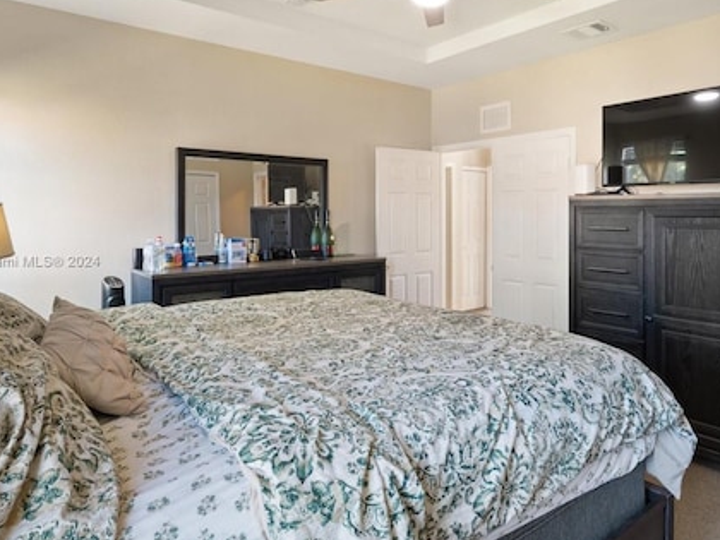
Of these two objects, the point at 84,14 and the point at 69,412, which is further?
the point at 84,14

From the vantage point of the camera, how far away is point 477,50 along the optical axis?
4177mm

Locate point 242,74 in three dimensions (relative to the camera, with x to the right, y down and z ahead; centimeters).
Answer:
(-88, -151, 438)

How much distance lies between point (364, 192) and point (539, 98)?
174 cm

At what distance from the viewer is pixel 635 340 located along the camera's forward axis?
10.5 ft

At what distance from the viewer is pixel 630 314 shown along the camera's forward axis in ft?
10.5

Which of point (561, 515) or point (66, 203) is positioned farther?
point (66, 203)

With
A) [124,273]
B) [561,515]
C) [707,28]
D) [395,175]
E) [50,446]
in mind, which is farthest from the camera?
[395,175]

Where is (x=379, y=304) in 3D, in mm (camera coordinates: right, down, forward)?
(116, 178, 2891)

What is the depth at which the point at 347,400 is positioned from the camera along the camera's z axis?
4.61 feet

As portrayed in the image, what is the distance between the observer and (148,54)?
398 centimetres

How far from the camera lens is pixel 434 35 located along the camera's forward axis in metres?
4.23

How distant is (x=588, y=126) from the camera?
13.1 feet

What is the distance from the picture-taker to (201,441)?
131 cm

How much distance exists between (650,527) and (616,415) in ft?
1.51

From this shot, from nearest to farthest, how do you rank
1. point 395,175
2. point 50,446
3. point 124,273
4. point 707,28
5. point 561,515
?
point 50,446 → point 561,515 → point 707,28 → point 124,273 → point 395,175

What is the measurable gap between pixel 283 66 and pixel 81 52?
143cm

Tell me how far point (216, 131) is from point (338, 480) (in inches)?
145

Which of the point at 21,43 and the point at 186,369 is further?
the point at 21,43

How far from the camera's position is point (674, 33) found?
11.2ft

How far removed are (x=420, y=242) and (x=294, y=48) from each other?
6.81 feet

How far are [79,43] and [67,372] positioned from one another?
118 inches

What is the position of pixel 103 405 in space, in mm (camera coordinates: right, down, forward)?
(-643, 345, 1506)
